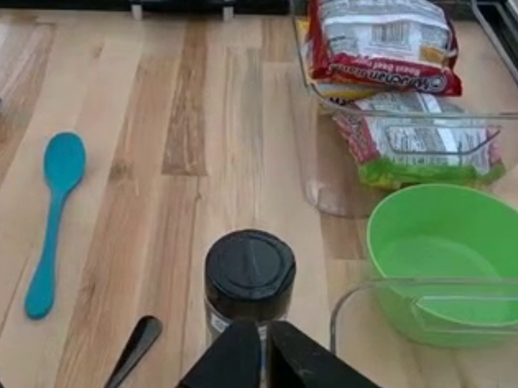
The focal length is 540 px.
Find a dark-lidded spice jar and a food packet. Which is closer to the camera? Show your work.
Dark-lidded spice jar: at (252, 267), depth ≈ 25.8 cm
Food packet: at (383, 41), depth ≈ 44.3 cm
Compare the depths: 25.8 < 44.3
Closer: dark-lidded spice jar
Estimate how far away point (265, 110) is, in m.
0.516
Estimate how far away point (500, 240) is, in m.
0.377
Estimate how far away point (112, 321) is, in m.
0.362
